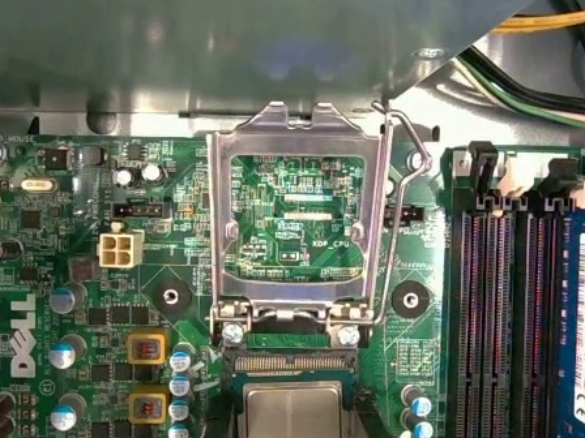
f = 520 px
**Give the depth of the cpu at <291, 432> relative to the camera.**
I'd say 15.6cm.

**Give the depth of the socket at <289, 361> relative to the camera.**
I'd say 15.9cm.

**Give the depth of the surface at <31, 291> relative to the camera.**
I'd say 15.7cm.

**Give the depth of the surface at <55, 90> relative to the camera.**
I'd say 13.0cm.

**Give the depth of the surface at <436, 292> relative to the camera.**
I'd say 16.7cm.

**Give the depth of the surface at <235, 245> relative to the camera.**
I'd say 16.1cm.

